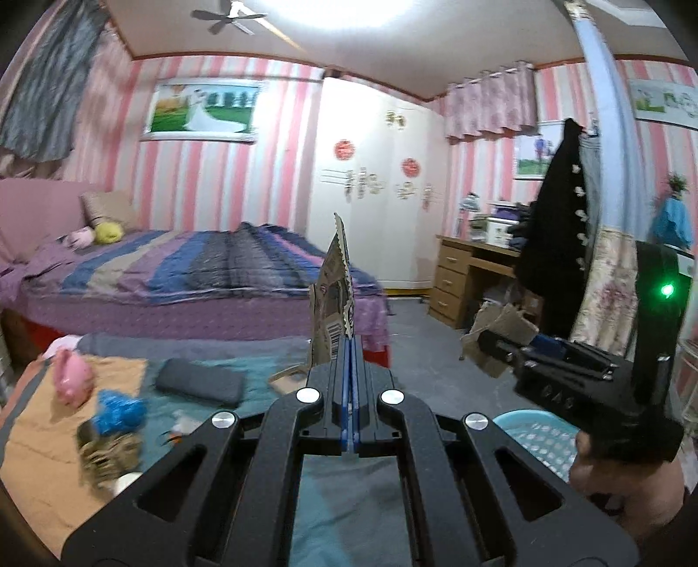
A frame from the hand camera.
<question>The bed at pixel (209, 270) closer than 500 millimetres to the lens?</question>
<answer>no</answer>
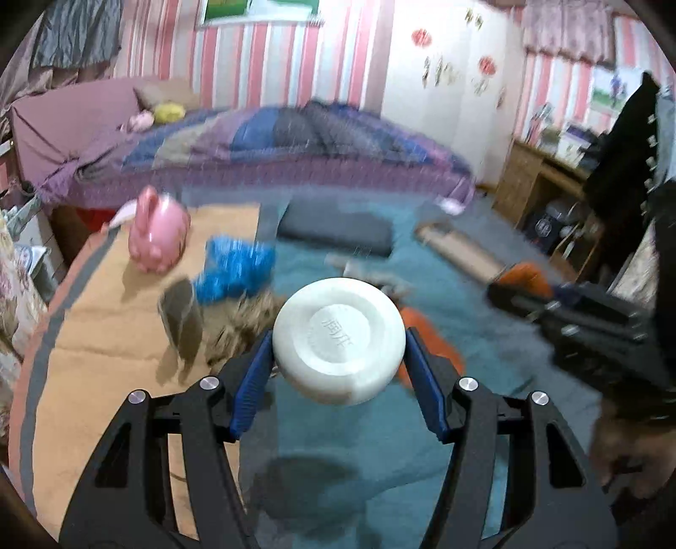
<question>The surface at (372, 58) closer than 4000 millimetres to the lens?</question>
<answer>yes</answer>
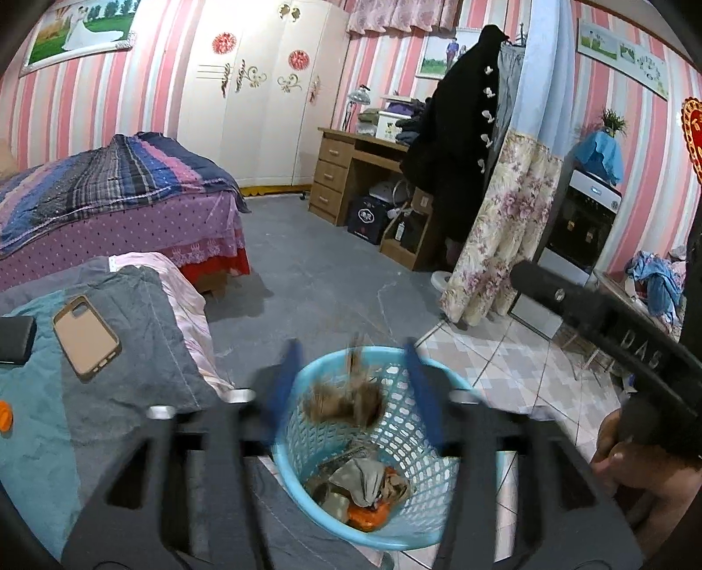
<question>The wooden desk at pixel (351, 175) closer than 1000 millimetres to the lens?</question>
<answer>no</answer>
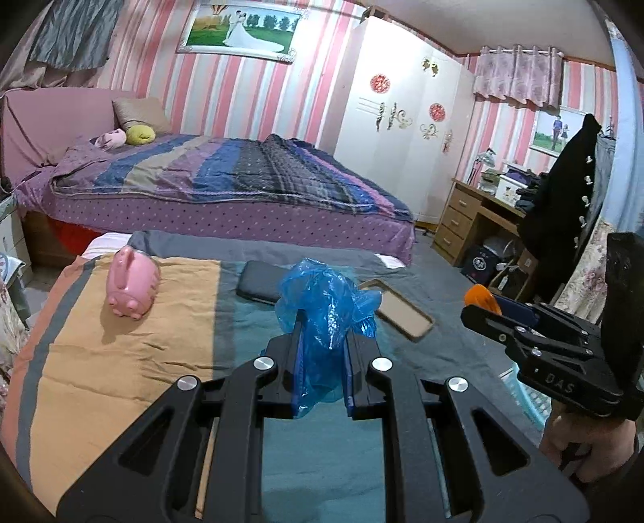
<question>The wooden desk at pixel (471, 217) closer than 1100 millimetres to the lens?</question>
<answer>no</answer>
